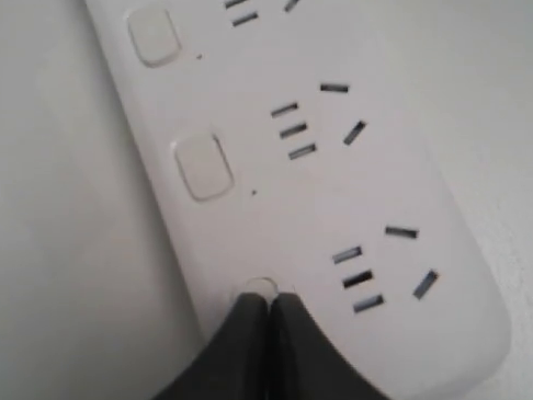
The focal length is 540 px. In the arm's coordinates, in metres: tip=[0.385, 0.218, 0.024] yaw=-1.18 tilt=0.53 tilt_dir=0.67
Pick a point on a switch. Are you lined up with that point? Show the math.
Switch: at (154, 34)
Going straight down, the gripper lands at: (284, 345)
Gap right in the picture ≈ -0.037 m
Gap up in the picture ≈ 0.087 m
Picture right, in the arm's axes = (cos(yaw), sin(yaw)) = (cos(-1.18), sin(-1.18)) = (0.381, -0.925)
Picture up, in the arm's axes = (-sin(yaw), cos(yaw)) = (0.925, 0.381)
Move = gap right · picture right + gap up · picture up = -0.037 · (0.381, -0.925) + 0.087 · (0.925, 0.381) = (0.066, 0.067) m
New position = tip + move = (0.385, 0.218) + (0.066, 0.067) = (0.451, 0.285) m
Length of the move = √(0.066² + 0.067²) = 0.094 m
Lined up (within 0.02 m)? 0.094 ≥ 0.02, so no
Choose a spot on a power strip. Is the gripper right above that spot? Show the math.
Power strip: at (297, 183)
Going straight down, the gripper lands at: (284, 345)
Gap right in the picture ≈ 0.005 m
Gap up in the picture ≈ 0.043 m
Picture right, in the arm's axes = (cos(yaw), sin(yaw)) = (cos(-1.18), sin(-1.18)) = (0.381, -0.925)
Picture up, in the arm's axes = (-sin(yaw), cos(yaw)) = (0.925, 0.381)
Move = gap right · picture right + gap up · picture up = 0.005 · (0.381, -0.925) + 0.043 · (0.925, 0.381) = (0.042, 0.012) m
New position = tip + move = (0.385, 0.218) + (0.042, 0.012) = (0.427, 0.230) m
Length of the move = √(0.042² + 0.012²) = 0.044 m
Lined up (within 0.02 m)? 0.044 ≥ 0.02, so no
